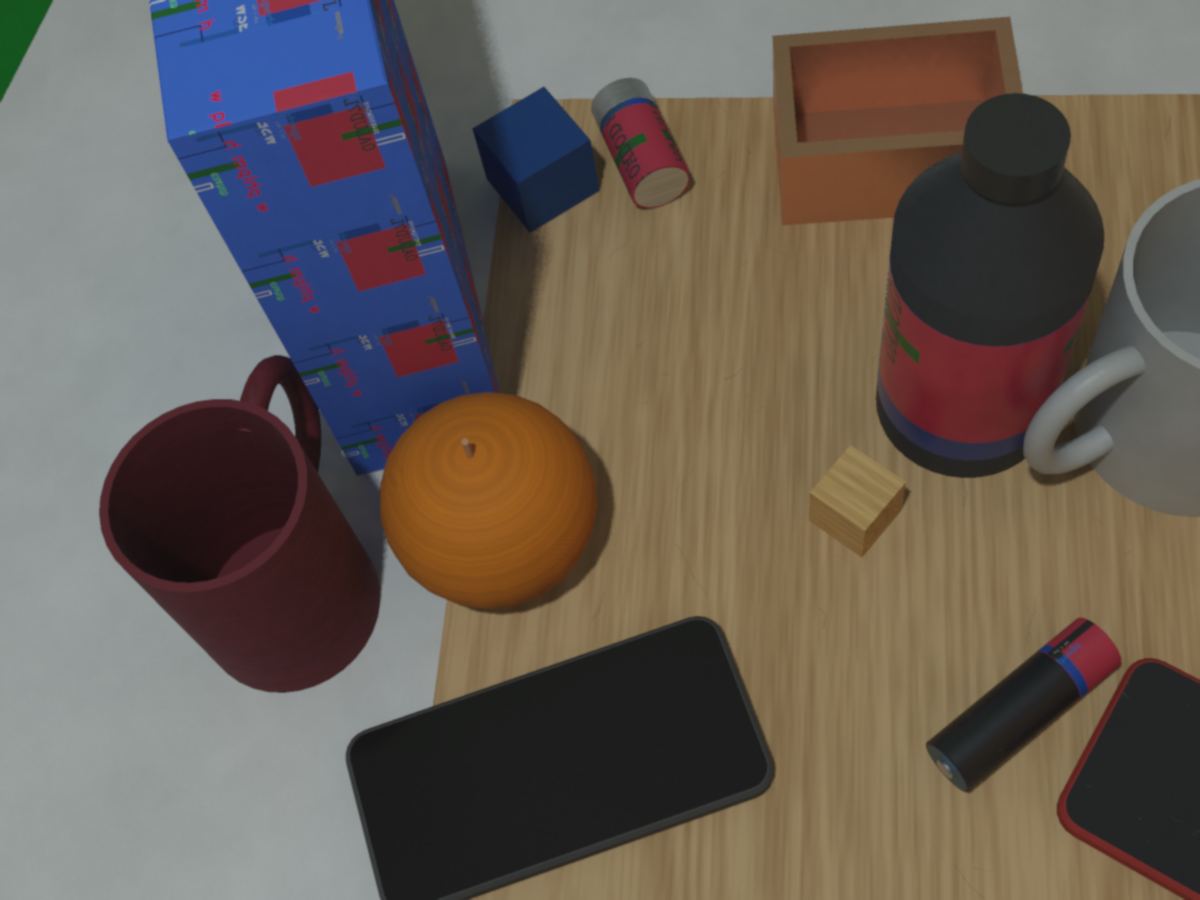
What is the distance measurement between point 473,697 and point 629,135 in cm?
23.9

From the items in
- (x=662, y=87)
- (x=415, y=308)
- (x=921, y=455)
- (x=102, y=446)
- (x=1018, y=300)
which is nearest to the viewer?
(x=1018, y=300)

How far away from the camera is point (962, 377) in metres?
0.515

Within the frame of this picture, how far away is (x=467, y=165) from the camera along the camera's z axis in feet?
2.201

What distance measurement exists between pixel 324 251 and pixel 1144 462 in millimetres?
289

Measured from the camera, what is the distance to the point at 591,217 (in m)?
0.651

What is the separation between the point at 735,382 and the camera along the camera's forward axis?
1.994 feet

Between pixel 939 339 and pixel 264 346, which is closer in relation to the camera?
pixel 939 339

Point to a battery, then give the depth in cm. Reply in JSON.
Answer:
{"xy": [1023, 704], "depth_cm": 51.7}

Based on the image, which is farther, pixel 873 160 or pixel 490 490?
pixel 873 160

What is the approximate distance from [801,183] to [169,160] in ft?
0.924

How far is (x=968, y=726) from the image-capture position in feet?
1.695

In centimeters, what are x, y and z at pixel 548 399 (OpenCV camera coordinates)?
(-2.0, -2.0, 61.3)

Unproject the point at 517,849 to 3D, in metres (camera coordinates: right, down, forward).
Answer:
(-0.028, 0.135, 0.526)

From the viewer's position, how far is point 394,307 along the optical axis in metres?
0.514

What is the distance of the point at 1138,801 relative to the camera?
1.677 ft

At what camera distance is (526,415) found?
0.538m

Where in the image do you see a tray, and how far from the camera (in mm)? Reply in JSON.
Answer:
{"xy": [878, 103], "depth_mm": 654}

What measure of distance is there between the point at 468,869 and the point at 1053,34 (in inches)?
16.68
